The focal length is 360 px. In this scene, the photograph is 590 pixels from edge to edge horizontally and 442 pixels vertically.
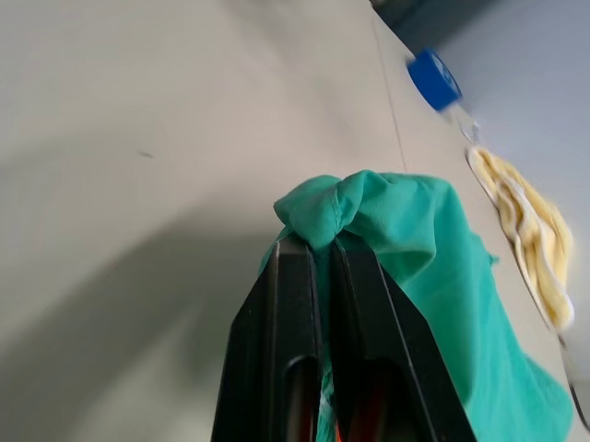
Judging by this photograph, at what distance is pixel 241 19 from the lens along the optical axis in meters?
0.340

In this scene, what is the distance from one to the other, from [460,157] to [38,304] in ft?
2.312

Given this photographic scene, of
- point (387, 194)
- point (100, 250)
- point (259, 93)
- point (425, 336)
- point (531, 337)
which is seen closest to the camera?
point (425, 336)

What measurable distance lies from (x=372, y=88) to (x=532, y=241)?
1.298 feet

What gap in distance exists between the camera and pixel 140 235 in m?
0.169

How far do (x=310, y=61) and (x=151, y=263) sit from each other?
31.9 cm

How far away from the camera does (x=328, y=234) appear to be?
0.081 metres

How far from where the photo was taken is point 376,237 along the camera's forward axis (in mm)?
95

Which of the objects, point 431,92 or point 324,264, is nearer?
point 324,264

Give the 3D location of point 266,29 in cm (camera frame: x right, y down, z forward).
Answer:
(-2.8, -19.1, 36.7)

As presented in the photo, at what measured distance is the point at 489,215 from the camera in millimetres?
634

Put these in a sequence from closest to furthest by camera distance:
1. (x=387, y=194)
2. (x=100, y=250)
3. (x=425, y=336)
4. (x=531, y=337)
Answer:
(x=425, y=336), (x=387, y=194), (x=100, y=250), (x=531, y=337)

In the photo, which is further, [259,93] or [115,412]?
[259,93]

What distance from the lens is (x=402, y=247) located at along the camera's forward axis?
98 mm

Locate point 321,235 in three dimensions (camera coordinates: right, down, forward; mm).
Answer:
(6, 4, 80)

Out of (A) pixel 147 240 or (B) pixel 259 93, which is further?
(B) pixel 259 93

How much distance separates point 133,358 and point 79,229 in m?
0.058

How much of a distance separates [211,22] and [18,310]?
0.873 ft

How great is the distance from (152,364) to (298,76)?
30.4cm

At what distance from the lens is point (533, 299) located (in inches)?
23.01

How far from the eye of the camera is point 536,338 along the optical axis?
19.64 inches

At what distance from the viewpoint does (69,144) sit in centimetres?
16.6

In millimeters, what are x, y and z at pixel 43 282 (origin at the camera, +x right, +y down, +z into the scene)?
(-94, 24, 135)
